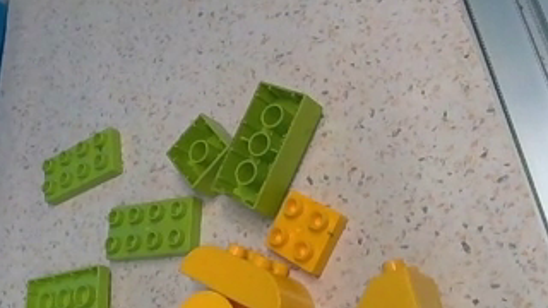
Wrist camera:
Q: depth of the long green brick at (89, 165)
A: I'd say 0.436 meters.
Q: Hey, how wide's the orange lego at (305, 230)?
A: Approximately 0.032 meters.
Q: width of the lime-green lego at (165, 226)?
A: About 0.031 meters.
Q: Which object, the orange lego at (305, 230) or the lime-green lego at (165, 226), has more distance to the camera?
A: The lime-green lego.
